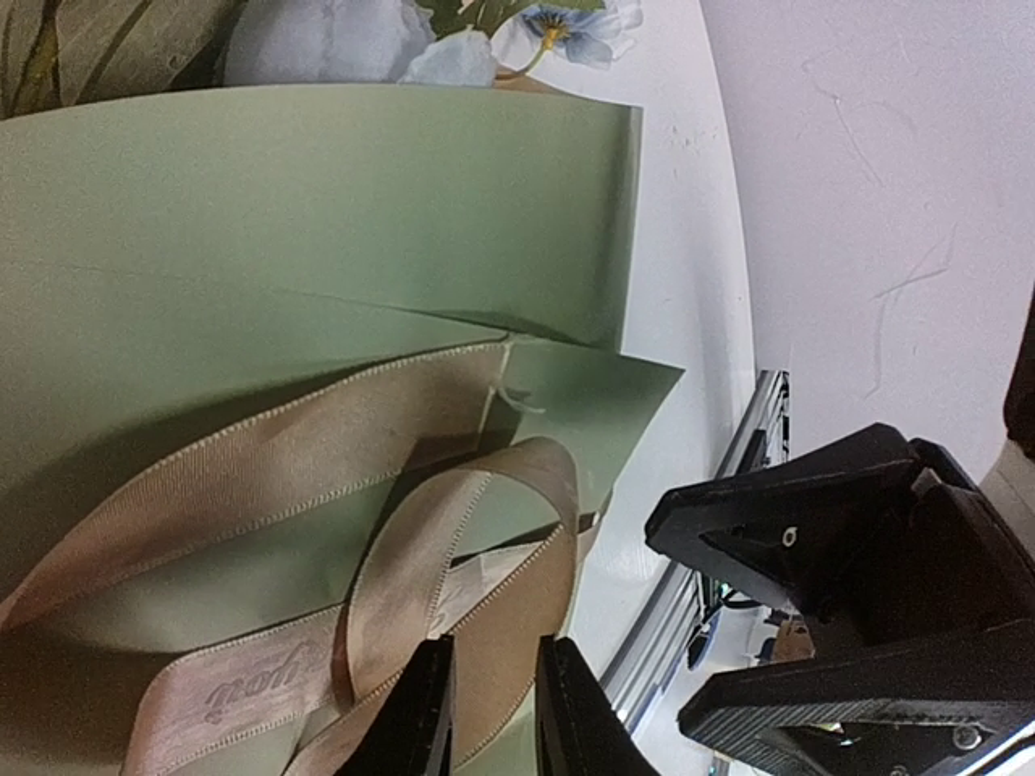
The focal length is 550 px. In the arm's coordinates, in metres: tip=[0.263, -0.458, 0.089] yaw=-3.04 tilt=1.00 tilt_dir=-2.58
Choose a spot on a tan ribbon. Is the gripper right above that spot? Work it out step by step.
Tan ribbon: at (317, 448)
Going straight down, the gripper lands at: (383, 607)
Offset right in the image: about -0.021 m
Offset up in the image: about 0.040 m
Image right, in the arm's axes = (cos(yaw), sin(yaw)) = (cos(-3.04), sin(-3.04)) = (-0.995, -0.101)
Image up, in the arm's axes = (-sin(yaw), cos(yaw)) = (0.101, -0.995)
Move = offset right * image right + offset up * image up = -0.021 * (-0.995, -0.101) + 0.040 * (0.101, -0.995) = (0.025, -0.038) m
Goal = tip + move = (0.263, -0.458) + (0.025, -0.038) = (0.288, -0.496) m
Length of the move = sqrt(0.025^2 + (-0.038)^2) = 0.045 m
Lined up (within 0.02 m)? 0.045 >= 0.02, so no
